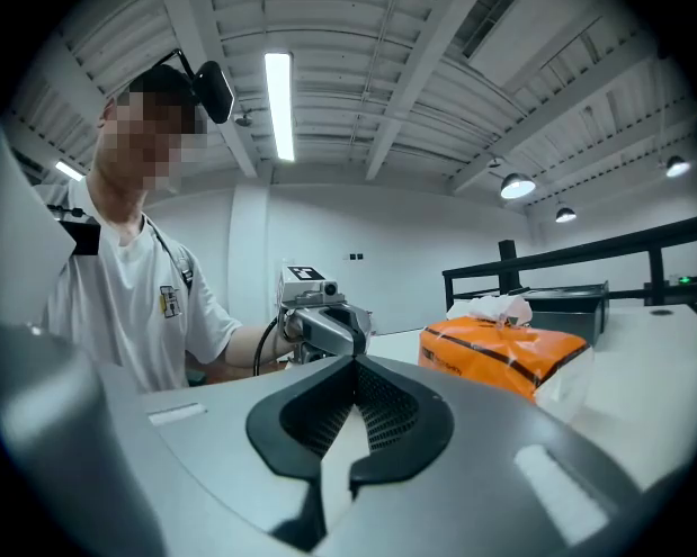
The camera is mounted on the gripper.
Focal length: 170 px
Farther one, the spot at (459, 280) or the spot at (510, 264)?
The spot at (459, 280)
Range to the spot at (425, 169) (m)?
2.63 meters
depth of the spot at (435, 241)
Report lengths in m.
2.77 meters
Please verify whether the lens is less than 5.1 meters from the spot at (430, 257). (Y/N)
Y
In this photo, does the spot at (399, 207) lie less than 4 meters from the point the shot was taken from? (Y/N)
Y
